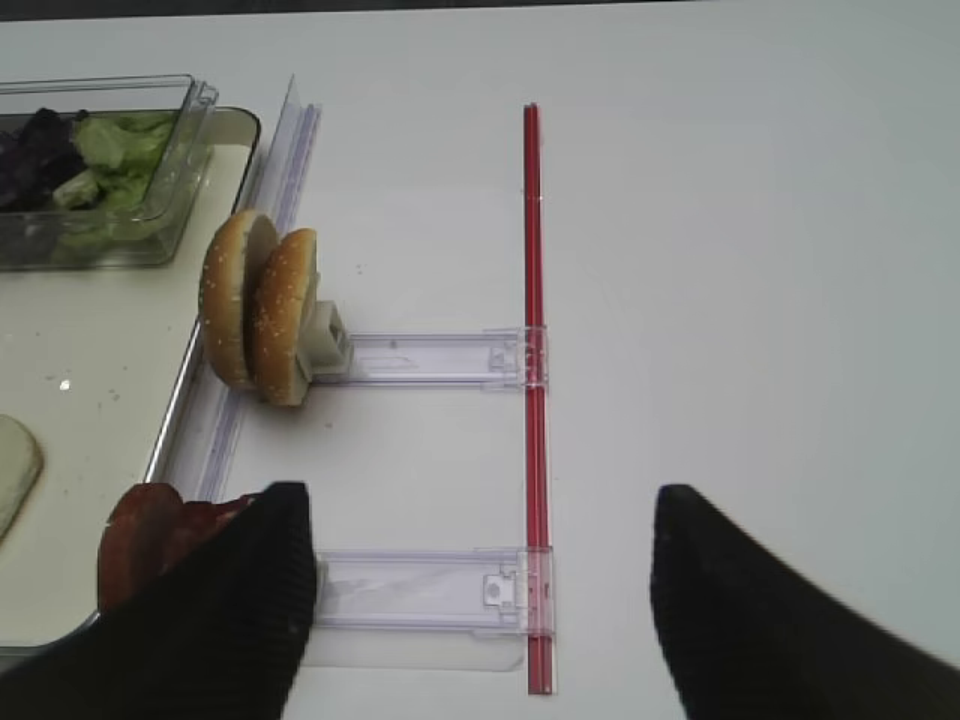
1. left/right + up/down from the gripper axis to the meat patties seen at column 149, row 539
Left: 0.132 m, down: 0.108 m
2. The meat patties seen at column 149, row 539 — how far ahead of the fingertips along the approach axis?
Approx. 0.145 m
